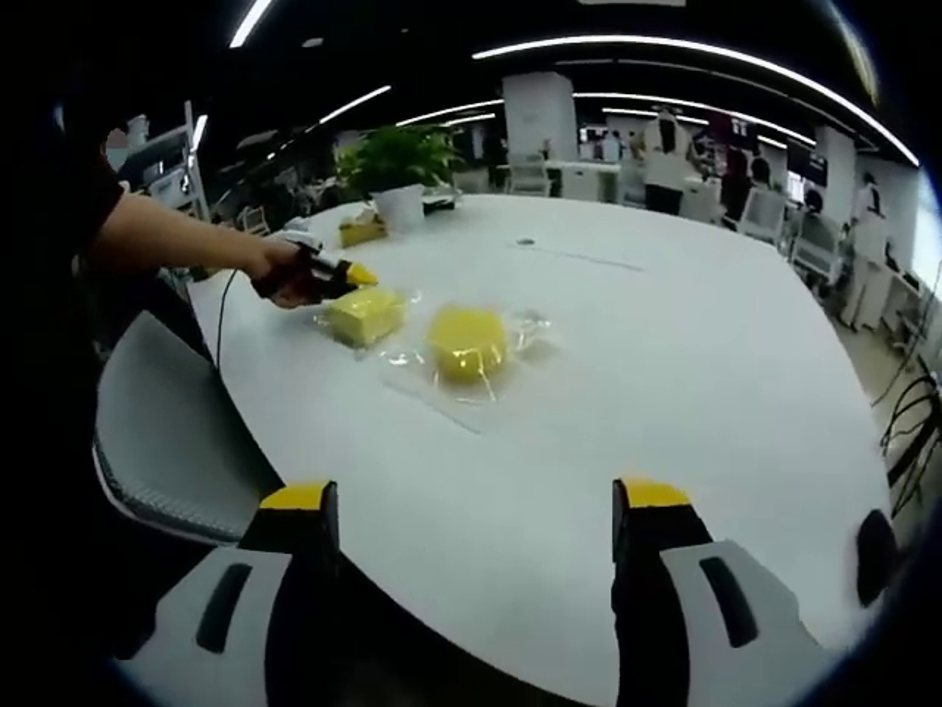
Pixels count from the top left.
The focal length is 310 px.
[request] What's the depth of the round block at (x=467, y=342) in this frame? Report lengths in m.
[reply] 0.291 m.
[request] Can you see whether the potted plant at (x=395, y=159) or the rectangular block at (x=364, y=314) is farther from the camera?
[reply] The potted plant.
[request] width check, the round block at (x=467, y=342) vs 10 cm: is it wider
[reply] No.
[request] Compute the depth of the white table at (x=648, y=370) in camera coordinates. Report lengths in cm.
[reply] 28.1 cm.
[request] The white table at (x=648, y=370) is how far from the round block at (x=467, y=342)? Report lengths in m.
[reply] 0.186 m.
